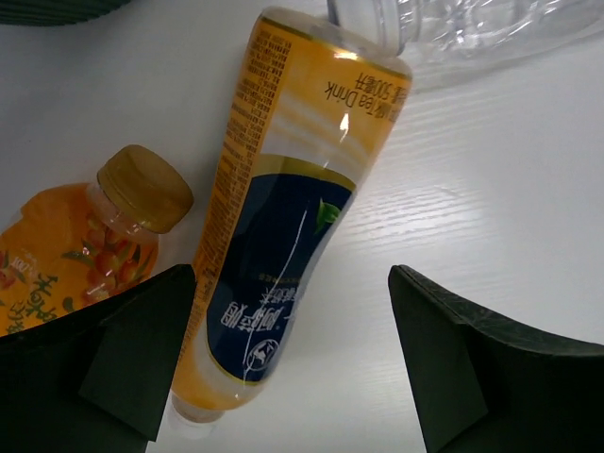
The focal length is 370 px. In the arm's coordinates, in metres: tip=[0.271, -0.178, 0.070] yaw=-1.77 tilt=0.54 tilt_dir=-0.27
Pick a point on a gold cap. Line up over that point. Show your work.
Gold cap: at (145, 188)
Spot straight below the gripper: (290, 269)
Error right in the image ≈ -0.060 m
Error up in the image ≈ 0.032 m
Image right, in the arm's axes = (cos(yaw), sin(yaw)) = (cos(-1.77), sin(-1.77)) = (-0.198, -0.980)
Image up, in the arm's axes = (-sin(yaw), cos(yaw)) = (0.980, -0.198)
Move = error right × image right + error up × image up = -0.060 × (-0.198, -0.980) + 0.032 × (0.980, -0.198) = (0.043, 0.052) m
New position = tip + move = (0.271, -0.178) + (0.043, 0.052) = (0.314, -0.126) m
Length of the move = √(0.043² + 0.052²) = 0.067 m
Already lined up (within 0.02 m)? 0.067 ≥ 0.02, so no
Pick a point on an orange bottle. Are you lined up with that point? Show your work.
Orange bottle: at (82, 243)
Spot straight below the gripper: (290, 269)
Error right in the image ≈ -0.086 m
Error up in the image ≈ 0.011 m
Image right, in the arm's axes = (cos(yaw), sin(yaw)) = (cos(-1.77), sin(-1.77)) = (-0.198, -0.980)
Image up, in the arm's axes = (-sin(yaw), cos(yaw)) = (0.980, -0.198)
Move = error right × image right + error up × image up = -0.086 × (-0.198, -0.980) + 0.011 × (0.980, -0.198) = (0.028, 0.082) m
New position = tip + move = (0.271, -0.178) + (0.028, 0.082) = (0.299, -0.096) m
Length of the move = √(0.028² + 0.082²) = 0.087 m
Lined up (within 0.02 m)? 0.087 ≥ 0.02, so no
